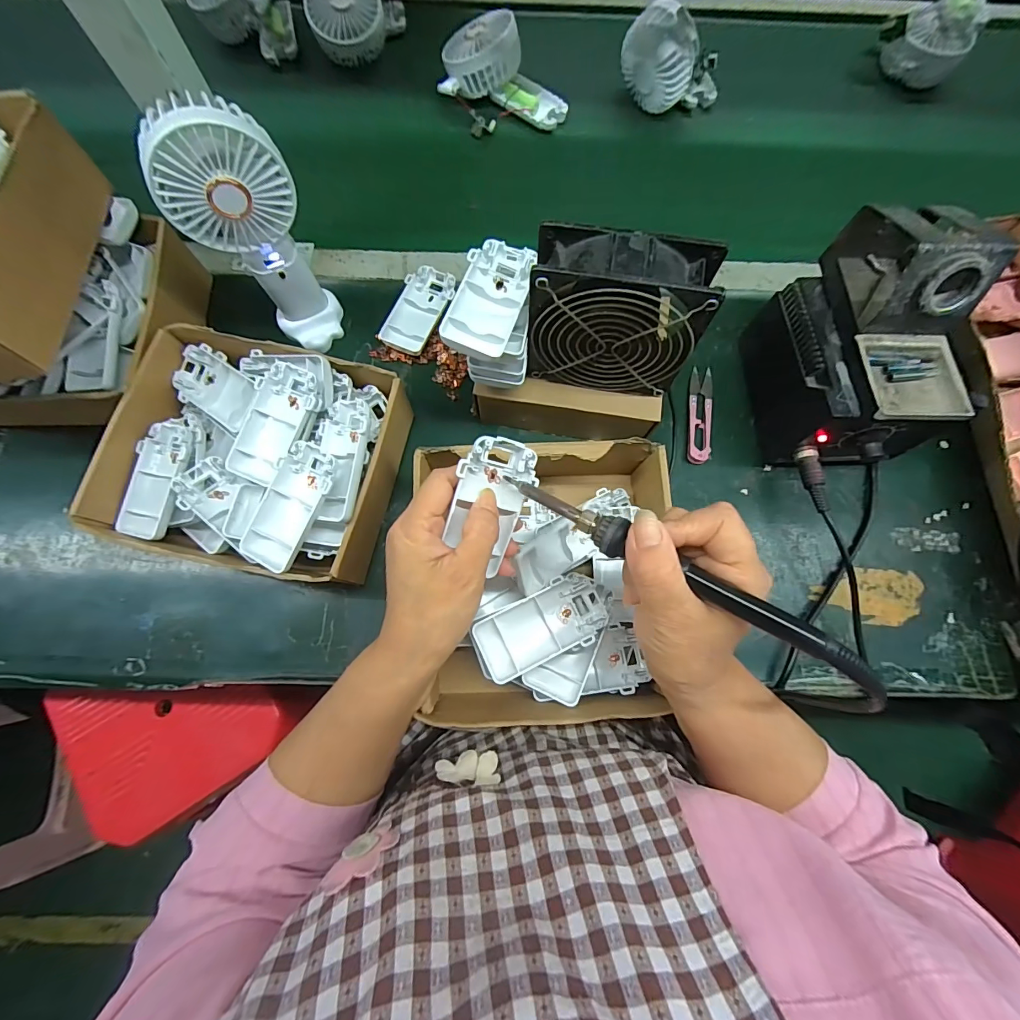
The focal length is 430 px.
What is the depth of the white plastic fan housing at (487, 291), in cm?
30.8
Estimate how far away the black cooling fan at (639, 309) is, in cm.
31.7
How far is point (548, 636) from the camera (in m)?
0.308
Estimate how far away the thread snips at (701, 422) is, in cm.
42.0
